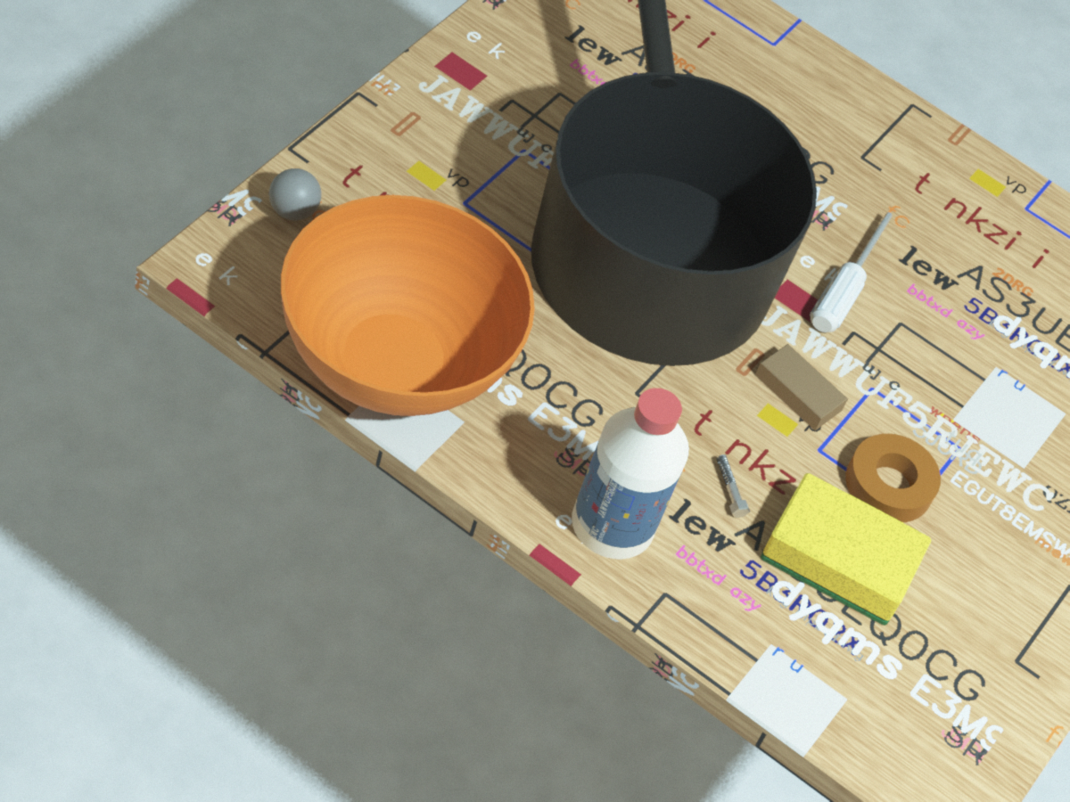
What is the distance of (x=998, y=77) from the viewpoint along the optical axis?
9.492ft

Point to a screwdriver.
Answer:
(843, 288)

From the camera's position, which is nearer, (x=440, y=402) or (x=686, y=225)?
(x=440, y=402)

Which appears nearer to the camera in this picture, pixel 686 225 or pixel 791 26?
pixel 686 225

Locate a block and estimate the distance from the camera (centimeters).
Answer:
(801, 387), 172.0 centimeters

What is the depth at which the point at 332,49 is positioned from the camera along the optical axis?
2699mm

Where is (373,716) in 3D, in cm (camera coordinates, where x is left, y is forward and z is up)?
(15.6, 218.8, -30.4)

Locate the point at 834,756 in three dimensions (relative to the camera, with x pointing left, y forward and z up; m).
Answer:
(-0.205, 1.556, -0.243)

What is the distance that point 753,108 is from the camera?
5.754 ft

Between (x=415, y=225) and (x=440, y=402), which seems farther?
(x=415, y=225)

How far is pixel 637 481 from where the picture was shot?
1.54 m

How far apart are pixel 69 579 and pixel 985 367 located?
932 mm

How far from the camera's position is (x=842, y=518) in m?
1.63

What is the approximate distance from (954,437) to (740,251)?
225 millimetres

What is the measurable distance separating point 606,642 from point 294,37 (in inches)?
34.13

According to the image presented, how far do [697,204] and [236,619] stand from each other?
0.69m

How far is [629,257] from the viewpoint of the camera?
1640 millimetres

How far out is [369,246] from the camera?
1.69 m

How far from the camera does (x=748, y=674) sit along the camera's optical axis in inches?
62.28
